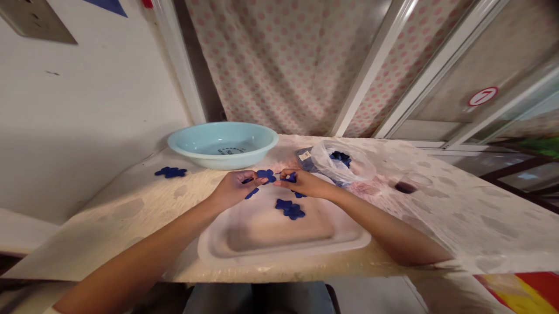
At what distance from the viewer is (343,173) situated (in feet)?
1.278

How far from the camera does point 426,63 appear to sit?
23.96 inches

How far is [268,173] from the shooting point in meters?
0.281

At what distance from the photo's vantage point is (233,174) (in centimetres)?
24.5

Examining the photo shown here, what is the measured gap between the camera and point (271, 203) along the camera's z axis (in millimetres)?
347

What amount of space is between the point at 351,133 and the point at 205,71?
96.8cm

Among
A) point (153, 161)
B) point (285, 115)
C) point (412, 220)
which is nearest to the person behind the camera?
point (412, 220)

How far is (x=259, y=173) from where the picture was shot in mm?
269

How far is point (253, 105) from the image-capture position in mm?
772

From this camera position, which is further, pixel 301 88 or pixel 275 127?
pixel 275 127

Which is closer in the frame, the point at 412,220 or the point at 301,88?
the point at 412,220

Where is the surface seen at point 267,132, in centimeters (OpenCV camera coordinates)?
(-2.7, -13.1, 53.9)

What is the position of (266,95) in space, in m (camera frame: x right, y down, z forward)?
(-0.038, -0.437, 0.730)

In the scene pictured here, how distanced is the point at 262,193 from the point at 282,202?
0.200 feet

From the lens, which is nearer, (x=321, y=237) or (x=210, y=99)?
(x=321, y=237)

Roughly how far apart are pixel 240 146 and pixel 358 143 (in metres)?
0.611

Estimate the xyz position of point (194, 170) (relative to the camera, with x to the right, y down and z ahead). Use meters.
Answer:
(-0.259, 0.056, 0.448)

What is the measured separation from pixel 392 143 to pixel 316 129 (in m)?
0.428

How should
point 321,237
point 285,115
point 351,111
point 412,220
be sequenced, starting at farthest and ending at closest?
point 285,115 → point 351,111 → point 412,220 → point 321,237

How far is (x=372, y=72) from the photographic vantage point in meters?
0.571

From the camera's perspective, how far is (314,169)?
414mm

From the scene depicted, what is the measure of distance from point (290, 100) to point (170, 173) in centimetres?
72.1

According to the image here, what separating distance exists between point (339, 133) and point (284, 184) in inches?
26.73
